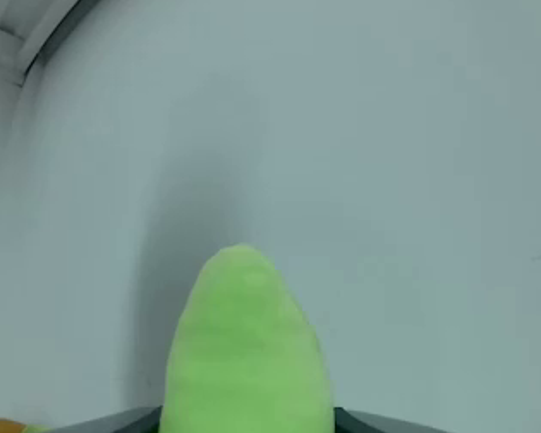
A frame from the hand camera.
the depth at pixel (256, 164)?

Seen from the camera, pixel (256, 164) lies at a depth of 16.2 inches.

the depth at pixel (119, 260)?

Seen from the camera, pixel (119, 260) lies at a depth of 19.4 inches.

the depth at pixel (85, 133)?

Seen from the camera, pixel (85, 133) lies at a depth of 27.8 inches.

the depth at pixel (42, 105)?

Seen from the camera, pixel (42, 105) lies at a depth of 40.1 inches.

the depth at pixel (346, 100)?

Seen from the camera, pixel (346, 100) lies at a depth of 15.0 inches.

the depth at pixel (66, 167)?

Seen from the camera, pixel (66, 167) lies at a depth of 28.1 inches.

